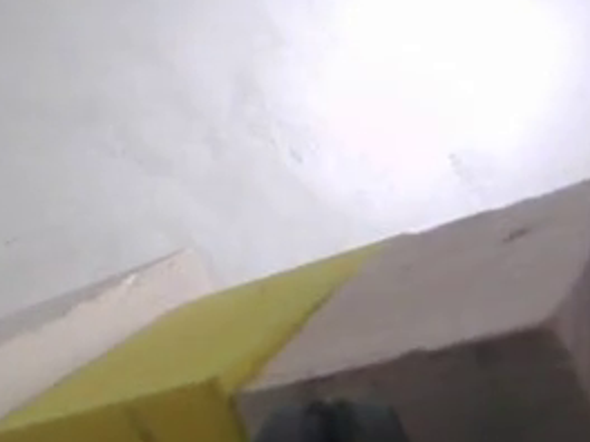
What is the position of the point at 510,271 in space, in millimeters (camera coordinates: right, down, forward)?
(29, 7, 146)

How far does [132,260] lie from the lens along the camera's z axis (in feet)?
1.080

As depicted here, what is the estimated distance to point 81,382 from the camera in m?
0.191

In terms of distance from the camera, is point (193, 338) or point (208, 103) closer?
point (193, 338)

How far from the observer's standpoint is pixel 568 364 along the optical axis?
12.2cm

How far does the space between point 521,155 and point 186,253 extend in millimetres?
326

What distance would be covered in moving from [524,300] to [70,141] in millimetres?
216

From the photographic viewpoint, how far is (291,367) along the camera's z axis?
148mm

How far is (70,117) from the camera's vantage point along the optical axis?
0.325 m

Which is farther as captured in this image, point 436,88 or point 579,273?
point 436,88

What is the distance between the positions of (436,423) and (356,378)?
0.011 m

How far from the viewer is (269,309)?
0.183m

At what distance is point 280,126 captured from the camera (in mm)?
397

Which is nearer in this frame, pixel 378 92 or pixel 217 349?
pixel 217 349

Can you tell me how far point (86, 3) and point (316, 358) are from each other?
22.4 centimetres

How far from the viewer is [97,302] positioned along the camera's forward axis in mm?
215

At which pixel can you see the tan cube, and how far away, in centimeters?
[510,353], 12.5 centimeters

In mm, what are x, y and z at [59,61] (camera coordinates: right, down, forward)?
(-70, -47, 327)
